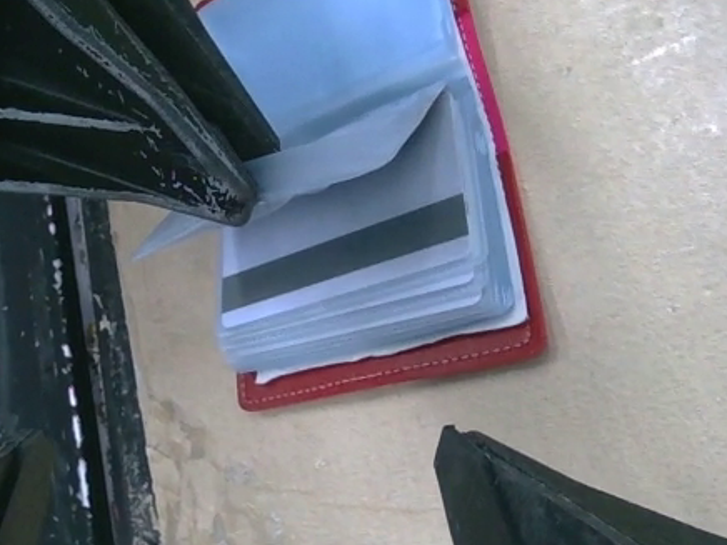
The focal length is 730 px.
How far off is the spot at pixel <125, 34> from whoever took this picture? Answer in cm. 15 centimeters.
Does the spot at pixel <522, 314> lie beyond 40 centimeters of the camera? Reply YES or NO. NO.
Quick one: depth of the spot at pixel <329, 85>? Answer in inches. 9 inches.
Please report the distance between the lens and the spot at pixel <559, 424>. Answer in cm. 20 centimeters.
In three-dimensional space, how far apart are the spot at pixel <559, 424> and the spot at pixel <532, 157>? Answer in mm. 73 millimeters.
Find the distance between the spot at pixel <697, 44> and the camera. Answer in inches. 8 inches.
